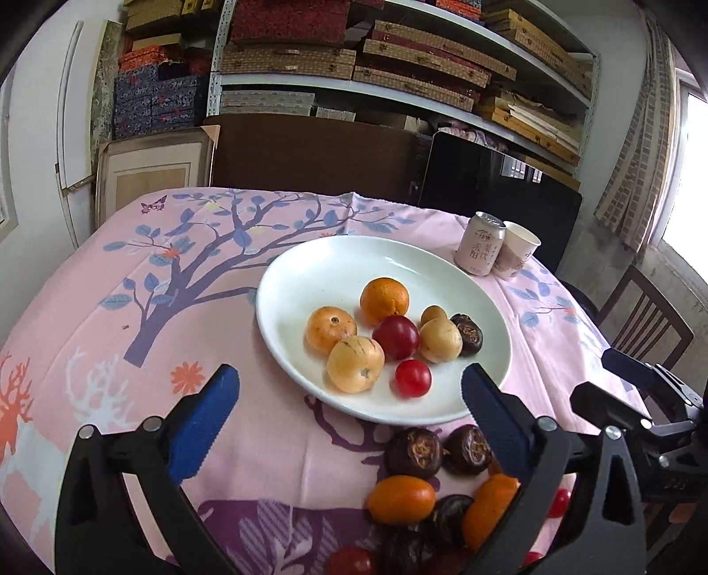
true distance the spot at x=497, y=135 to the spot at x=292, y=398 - 54 inches
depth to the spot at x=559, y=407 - 8 inches
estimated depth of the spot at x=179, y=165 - 34 inches
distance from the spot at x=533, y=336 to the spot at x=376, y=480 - 11 inches
